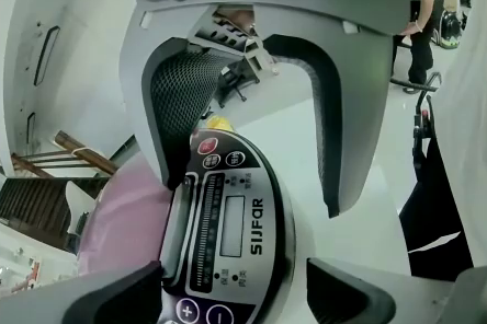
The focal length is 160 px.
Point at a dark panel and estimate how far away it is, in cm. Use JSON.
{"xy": [230, 233], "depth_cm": 9.9}
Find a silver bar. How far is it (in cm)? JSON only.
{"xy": [173, 241], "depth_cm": 10.6}
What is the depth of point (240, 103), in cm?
209.4
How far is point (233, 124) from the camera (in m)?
1.986
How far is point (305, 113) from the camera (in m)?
0.385
